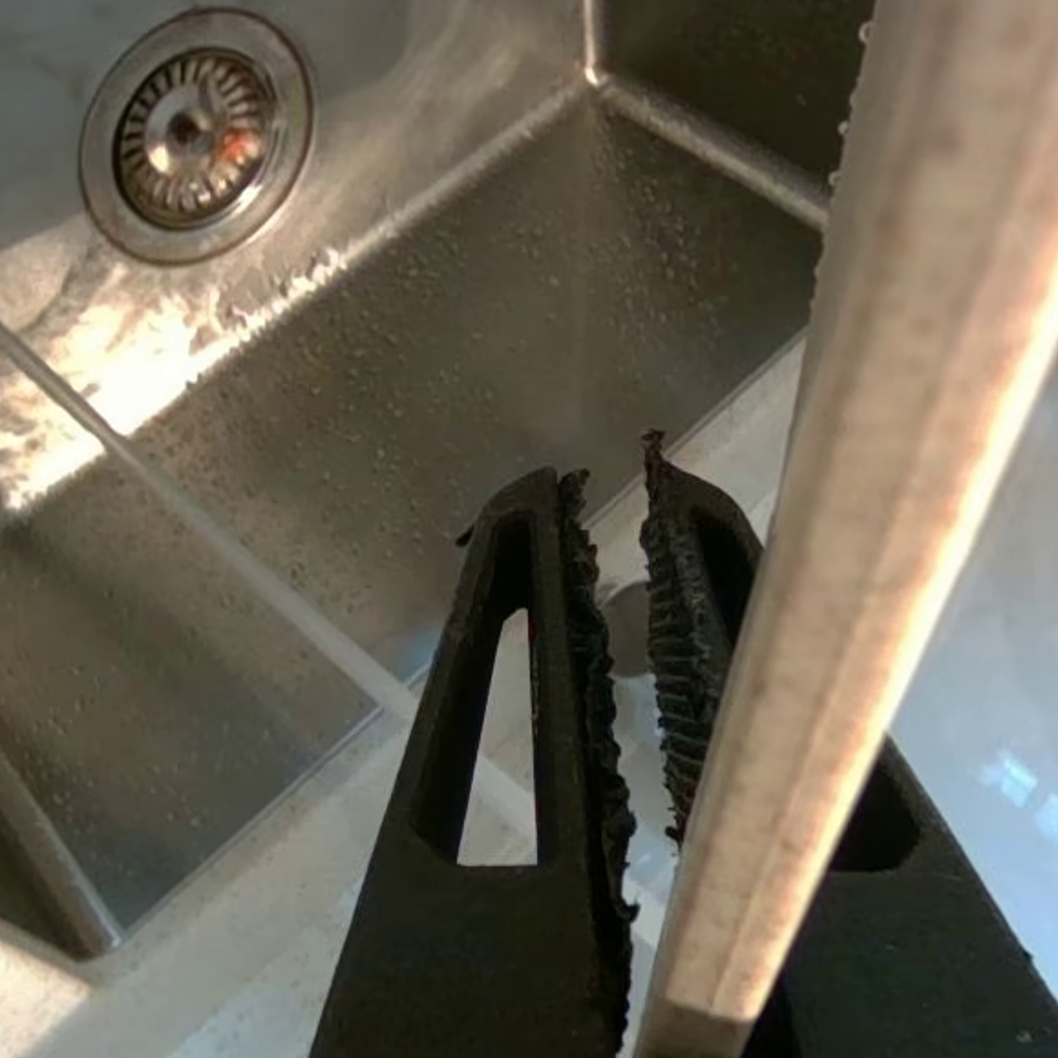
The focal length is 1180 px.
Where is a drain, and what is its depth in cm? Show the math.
Location: (201, 103)
Edge pixels: (117, 242), (275, 31)
Size in pixels = √((275 - 117)² + (242 - 31)²) = 264 px
True size ≈ 11.4 cm
Distance from the camera = focal length × true size / size in pixels = 1180 × 11.4 / 264 = 51.0 cm
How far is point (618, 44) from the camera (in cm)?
64.0
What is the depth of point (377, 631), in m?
0.52
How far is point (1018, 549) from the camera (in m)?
0.62
